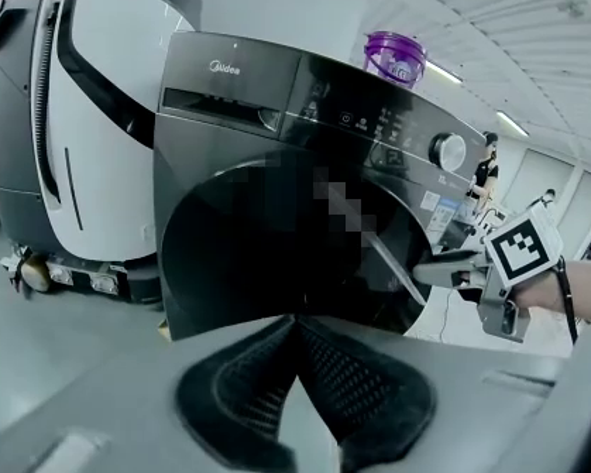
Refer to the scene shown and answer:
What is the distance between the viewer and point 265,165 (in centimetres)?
28.2

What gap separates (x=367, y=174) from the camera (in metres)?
0.32

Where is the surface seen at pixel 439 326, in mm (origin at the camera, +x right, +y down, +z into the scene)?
(1130, 736, 1461)

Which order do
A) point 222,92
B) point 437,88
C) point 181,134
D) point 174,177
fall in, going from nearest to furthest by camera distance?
1. point 222,92
2. point 181,134
3. point 174,177
4. point 437,88

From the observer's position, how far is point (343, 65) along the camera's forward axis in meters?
0.24

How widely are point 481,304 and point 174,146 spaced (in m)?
0.50

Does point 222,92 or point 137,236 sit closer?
point 222,92

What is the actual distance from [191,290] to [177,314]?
210mm

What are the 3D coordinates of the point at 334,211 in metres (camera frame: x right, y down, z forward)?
(0.058, -0.037, 0.307)

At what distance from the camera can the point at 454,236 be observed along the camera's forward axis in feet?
2.96

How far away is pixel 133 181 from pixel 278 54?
49.6cm

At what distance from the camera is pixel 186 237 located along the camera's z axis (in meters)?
0.34

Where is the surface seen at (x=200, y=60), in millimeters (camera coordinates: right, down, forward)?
(-139, -254, 234)

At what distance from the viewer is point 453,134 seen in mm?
284

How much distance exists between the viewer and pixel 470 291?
9.59 inches

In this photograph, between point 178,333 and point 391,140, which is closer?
point 391,140

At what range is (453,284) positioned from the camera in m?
0.25

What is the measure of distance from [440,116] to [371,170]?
153mm

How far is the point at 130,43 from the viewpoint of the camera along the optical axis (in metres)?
0.30

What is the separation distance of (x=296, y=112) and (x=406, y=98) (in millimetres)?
171

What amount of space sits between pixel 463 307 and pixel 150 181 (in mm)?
2514

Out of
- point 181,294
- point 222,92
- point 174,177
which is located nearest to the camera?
point 222,92
